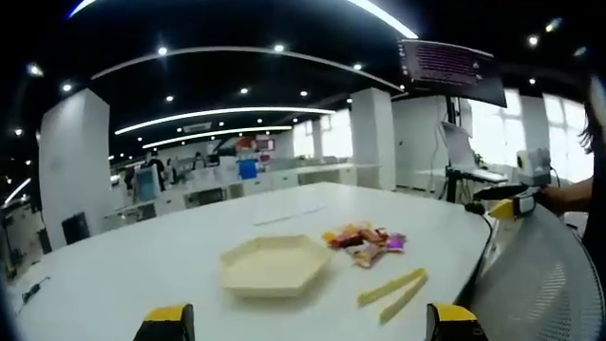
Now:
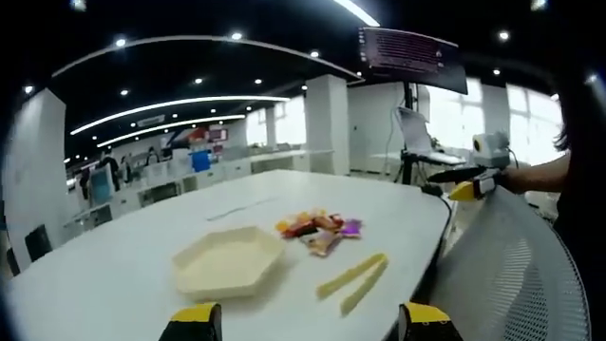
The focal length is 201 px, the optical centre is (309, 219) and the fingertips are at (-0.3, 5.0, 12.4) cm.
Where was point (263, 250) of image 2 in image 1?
[310, 257]
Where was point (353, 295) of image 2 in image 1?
[392, 305]
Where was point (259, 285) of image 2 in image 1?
[304, 289]
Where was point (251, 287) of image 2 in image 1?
[296, 289]
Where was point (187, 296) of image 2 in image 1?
[234, 293]
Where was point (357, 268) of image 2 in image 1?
[398, 280]
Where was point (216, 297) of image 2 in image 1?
[260, 296]
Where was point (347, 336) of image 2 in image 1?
out of view
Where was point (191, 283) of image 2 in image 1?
[238, 281]
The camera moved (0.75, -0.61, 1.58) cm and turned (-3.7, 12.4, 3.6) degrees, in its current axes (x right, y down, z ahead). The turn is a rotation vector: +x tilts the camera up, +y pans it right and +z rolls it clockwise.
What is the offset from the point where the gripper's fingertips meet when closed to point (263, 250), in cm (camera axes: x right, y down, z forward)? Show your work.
Same point in image 1: (310, 257)
Lens distortion: small
Corrected for the turn = (310, 257) rotated by (3.7, -12.4, -3.6) degrees = (268, 246)
Shift in x = 268 − 263 = 5 px, too small to triangulate
Estimated depth ≈ 37.9 cm
Right of the camera ≈ -8.9 cm
Down from the camera ≈ 6.0 cm
From the fingertips = (right, down, depth) − fingertips = (-8.9, 6.0, 37.9) − (-0.3, 5.0, 12.4) = (-8.6, 1.0, 25.5) cm
Would closing now pinch that exact spot? no
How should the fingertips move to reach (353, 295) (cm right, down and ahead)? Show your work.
Same point in image 1: (392, 305)
Lens distortion: too large to triangulate
Estimated depth ≈ 24.4 cm
Right of the camera ≈ 5.7 cm
Down from the camera ≈ 9.9 cm
From the fingertips = (right, down, depth) − fingertips = (5.7, 9.9, 24.4) − (-0.3, 5.0, 12.4) = (6.0, 4.9, 12.0) cm
Would closing now pinch that exact spot? no
